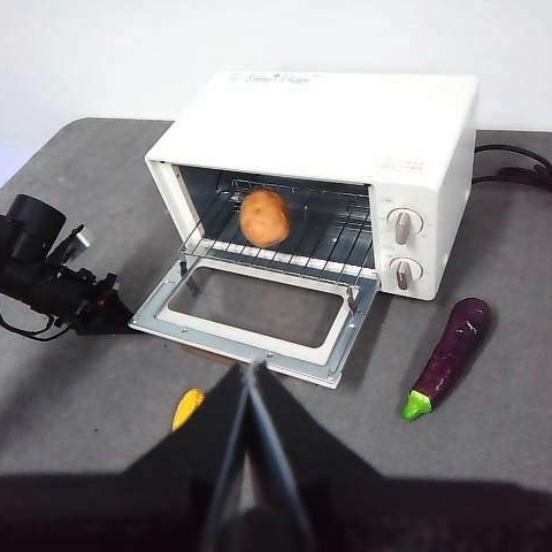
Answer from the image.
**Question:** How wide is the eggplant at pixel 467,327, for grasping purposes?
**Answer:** 3.5 centimetres

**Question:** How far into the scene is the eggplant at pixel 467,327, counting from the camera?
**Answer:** 57.4 centimetres

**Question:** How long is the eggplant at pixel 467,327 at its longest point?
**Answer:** 15.0 centimetres

